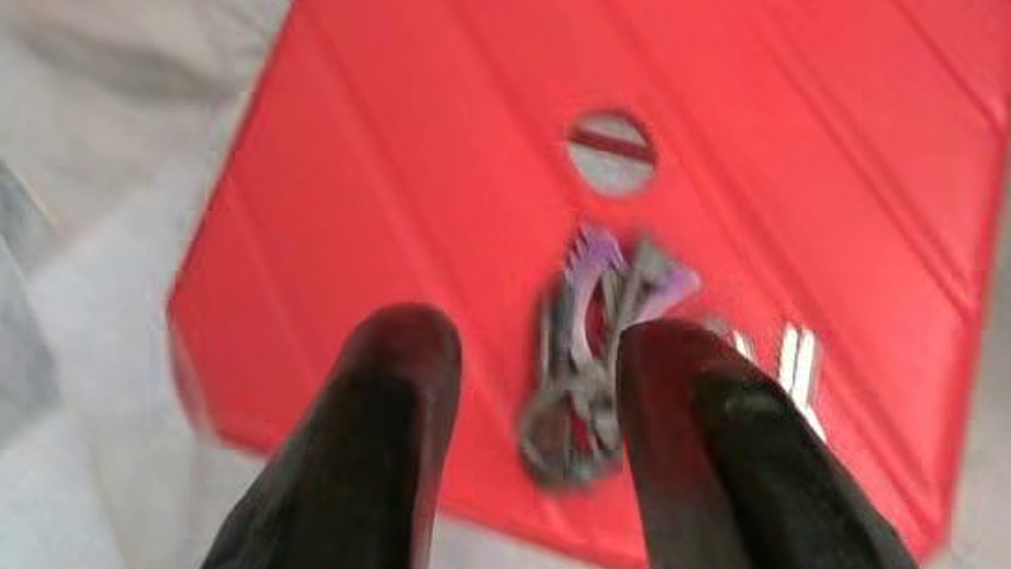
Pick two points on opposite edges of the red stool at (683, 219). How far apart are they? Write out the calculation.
True size ≈ 26.0 cm
Endpoints: (240, 131), (987, 280)
Size in pixels = √((987 − 240)² + (280 − 131)²) = 762 px
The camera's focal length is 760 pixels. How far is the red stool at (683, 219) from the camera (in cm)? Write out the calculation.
Distance = focal length × true size ÷ size in pixels = 760 × 26.0 ÷ 762 = 25.9 cm
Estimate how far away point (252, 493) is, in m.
0.069
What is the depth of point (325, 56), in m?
0.275
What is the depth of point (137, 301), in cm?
72.2
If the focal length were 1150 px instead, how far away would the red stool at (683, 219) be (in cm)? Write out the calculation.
Distance = focal length × true size ÷ size in pixels = 1150 × 26.0 ÷ 762 = 39.2 cm
